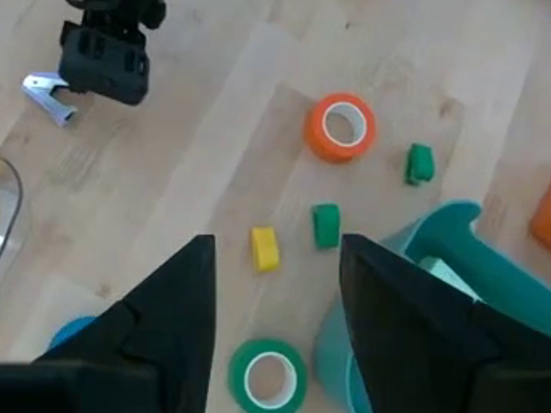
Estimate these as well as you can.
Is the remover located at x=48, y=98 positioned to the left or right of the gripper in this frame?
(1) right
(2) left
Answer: (2)
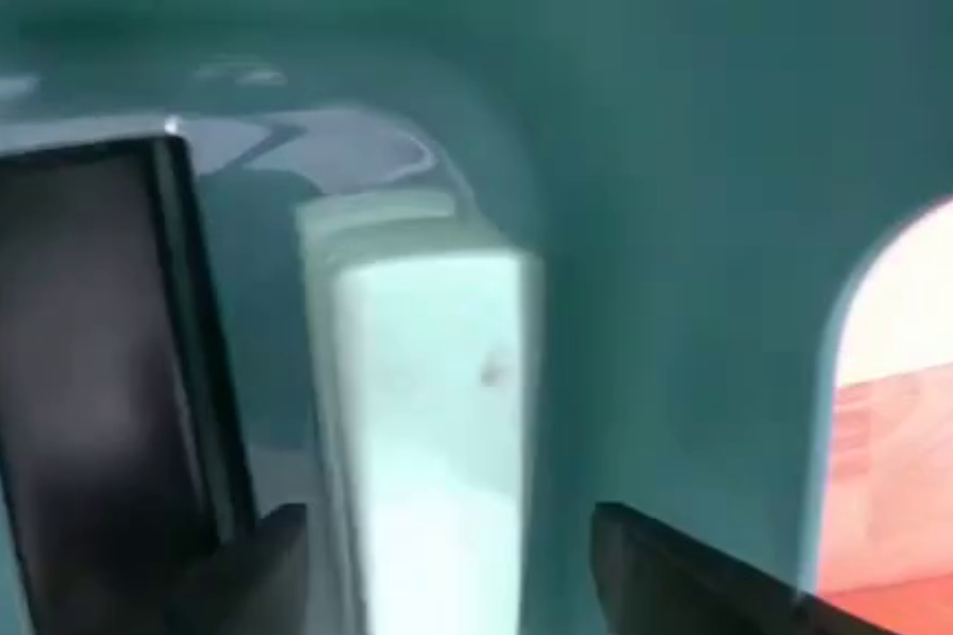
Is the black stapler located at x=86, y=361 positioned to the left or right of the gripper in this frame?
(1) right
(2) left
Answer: (2)
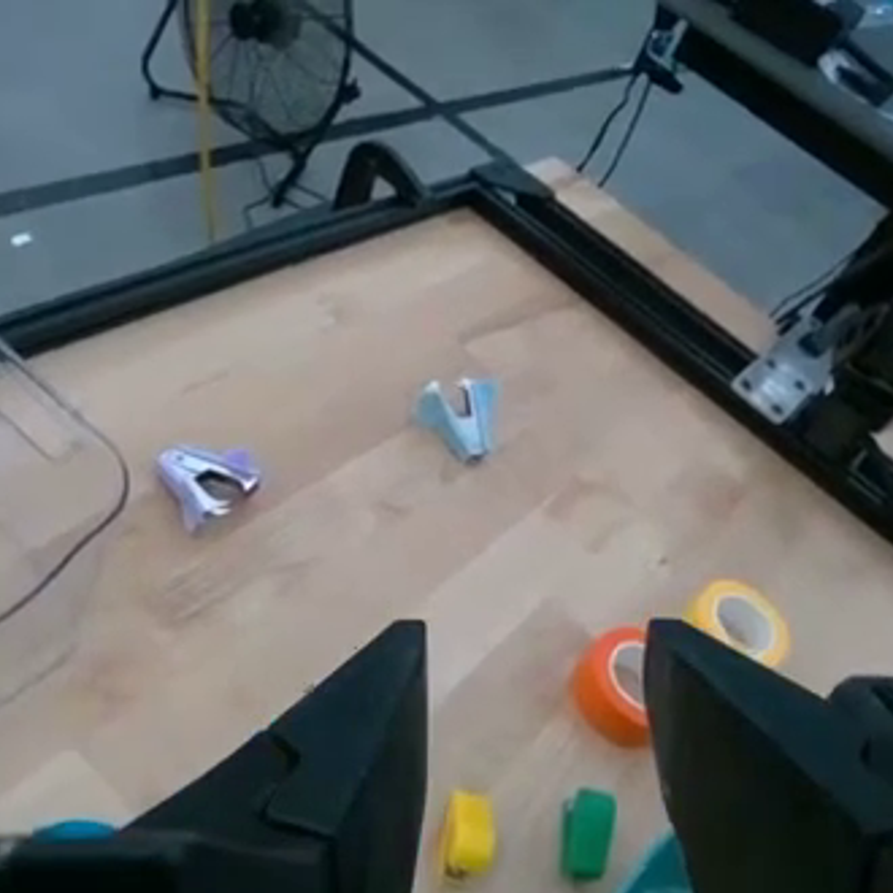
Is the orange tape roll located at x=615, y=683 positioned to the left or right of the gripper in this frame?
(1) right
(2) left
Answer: (1)
